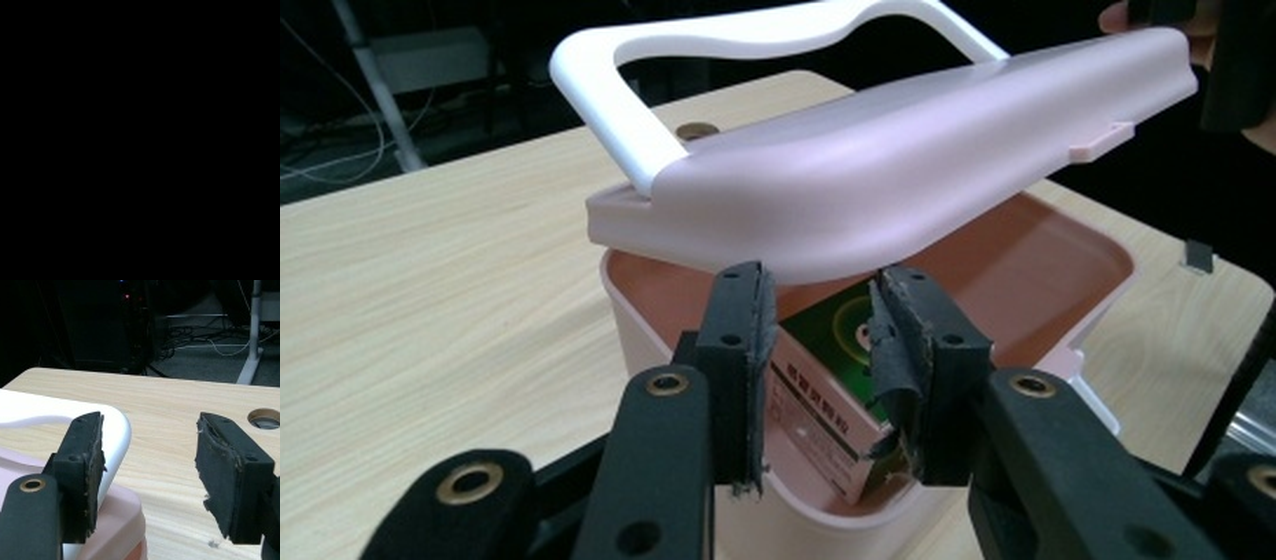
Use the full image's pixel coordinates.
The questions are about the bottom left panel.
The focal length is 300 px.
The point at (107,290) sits 1.5 m from the camera.
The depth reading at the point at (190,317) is 2.2 m.
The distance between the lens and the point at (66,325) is 1.6 m.
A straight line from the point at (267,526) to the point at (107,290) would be 1.5 m long.
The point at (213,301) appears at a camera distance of 2.0 m.
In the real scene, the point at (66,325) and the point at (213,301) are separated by 1.0 m, point to point.
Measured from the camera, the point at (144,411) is 0.5 m away.
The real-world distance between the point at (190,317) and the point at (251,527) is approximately 2.3 m.
